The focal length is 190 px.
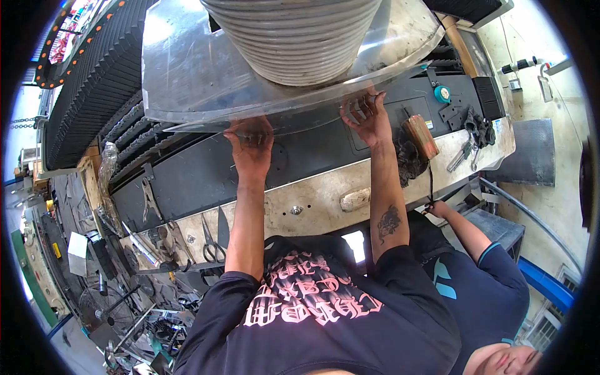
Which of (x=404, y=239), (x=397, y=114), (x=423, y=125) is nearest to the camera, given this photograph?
(x=404, y=239)

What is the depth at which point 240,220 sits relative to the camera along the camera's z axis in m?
0.385

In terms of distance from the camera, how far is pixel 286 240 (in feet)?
1.967

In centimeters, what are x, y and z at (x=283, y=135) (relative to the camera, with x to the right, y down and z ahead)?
(-6.2, -16.5, 64.5)

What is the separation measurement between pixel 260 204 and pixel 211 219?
37.9cm

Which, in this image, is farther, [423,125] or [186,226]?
[186,226]

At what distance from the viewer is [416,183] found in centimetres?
64.4

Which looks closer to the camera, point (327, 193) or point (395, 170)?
point (395, 170)

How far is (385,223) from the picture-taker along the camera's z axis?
381 mm

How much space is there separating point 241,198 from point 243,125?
0.739ft

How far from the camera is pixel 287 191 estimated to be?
649 millimetres

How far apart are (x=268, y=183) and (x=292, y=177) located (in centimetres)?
8.7

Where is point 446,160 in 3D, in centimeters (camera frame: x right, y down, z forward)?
(60.0, -9.7, 62.9)

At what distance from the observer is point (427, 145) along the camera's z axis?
0.566 m

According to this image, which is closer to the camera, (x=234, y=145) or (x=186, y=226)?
(x=234, y=145)

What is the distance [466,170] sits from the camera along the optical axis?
646mm

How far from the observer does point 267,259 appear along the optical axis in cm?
56.9

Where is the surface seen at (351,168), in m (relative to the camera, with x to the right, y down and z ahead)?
(0.170, -0.051, 0.638)

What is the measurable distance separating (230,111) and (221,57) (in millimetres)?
89

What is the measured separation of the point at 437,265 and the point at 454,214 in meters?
0.319

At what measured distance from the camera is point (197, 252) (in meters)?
0.697

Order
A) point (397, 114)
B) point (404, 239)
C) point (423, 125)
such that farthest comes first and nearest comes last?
point (397, 114)
point (423, 125)
point (404, 239)

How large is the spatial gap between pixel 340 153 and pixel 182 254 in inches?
31.04
